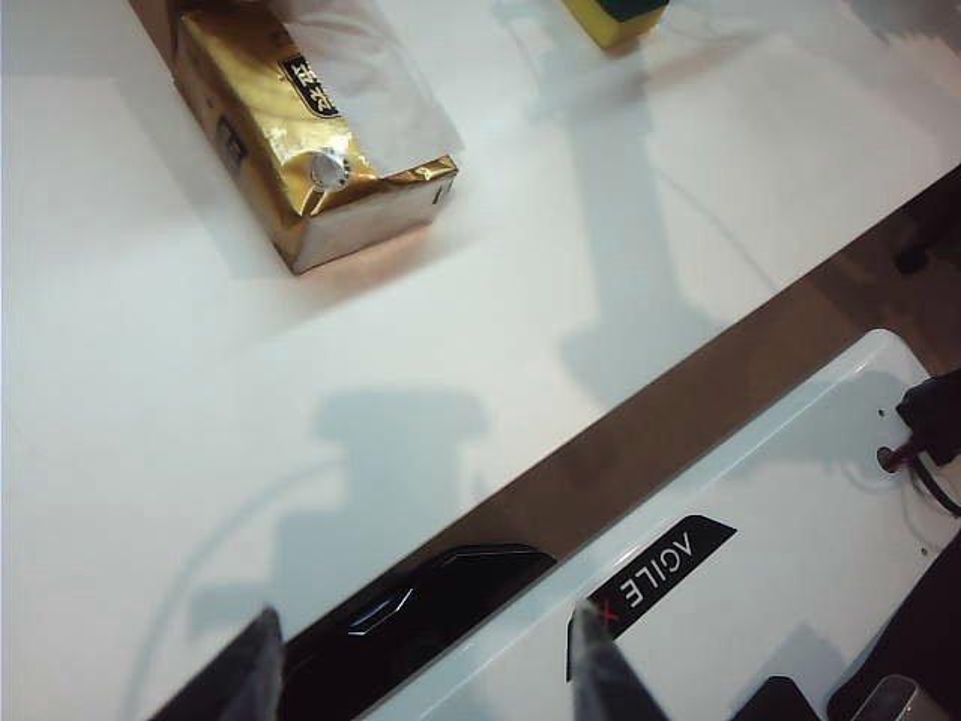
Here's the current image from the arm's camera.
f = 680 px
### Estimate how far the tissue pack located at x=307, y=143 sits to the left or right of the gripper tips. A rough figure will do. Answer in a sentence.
It's 89 mm left.

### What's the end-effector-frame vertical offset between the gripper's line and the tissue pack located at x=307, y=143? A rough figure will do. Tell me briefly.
8 mm up relative to the gripper axis.

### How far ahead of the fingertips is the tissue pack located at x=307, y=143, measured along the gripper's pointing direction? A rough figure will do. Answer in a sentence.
The tissue pack located at x=307, y=143 is 296 mm ahead.

